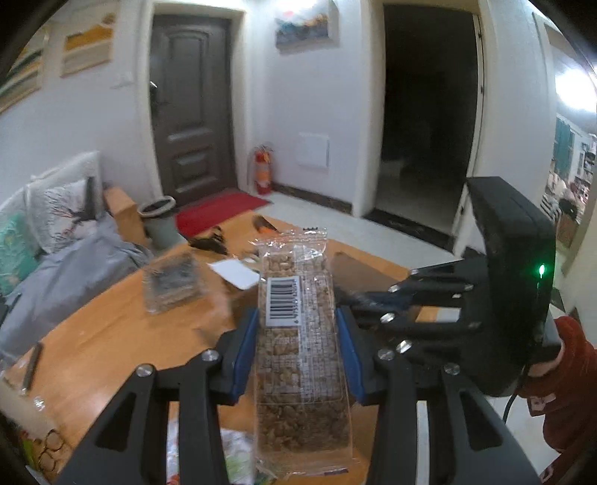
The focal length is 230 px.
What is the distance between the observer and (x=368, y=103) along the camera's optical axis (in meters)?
1.355

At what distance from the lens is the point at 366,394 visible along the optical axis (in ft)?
0.216

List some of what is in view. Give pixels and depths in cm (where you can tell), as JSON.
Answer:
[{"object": "white card", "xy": [235, 272], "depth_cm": 42.6}, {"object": "wooden table", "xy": [96, 335]}, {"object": "bin", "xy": [160, 219], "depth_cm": 132.3}]

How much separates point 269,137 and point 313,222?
101.5 cm

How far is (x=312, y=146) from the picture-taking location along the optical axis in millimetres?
1840

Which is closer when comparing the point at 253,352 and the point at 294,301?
the point at 253,352

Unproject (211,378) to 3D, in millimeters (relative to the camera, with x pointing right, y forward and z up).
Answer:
(-31, 70, -46)

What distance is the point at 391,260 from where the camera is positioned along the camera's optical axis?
141.5 centimetres

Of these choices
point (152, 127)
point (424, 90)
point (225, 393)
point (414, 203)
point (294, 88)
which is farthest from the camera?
point (414, 203)

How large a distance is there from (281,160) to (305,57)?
1.059 meters

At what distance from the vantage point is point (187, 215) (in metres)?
1.936

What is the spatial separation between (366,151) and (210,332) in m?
1.654

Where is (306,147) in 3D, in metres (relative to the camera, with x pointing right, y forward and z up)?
(0.076, 1.885, 0.934)

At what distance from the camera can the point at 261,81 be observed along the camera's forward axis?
5.789 feet

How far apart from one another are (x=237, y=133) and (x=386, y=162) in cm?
152.2

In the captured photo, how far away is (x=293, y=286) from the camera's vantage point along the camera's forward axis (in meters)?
0.134

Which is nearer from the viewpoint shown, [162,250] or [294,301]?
[294,301]

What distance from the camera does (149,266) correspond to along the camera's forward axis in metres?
0.503
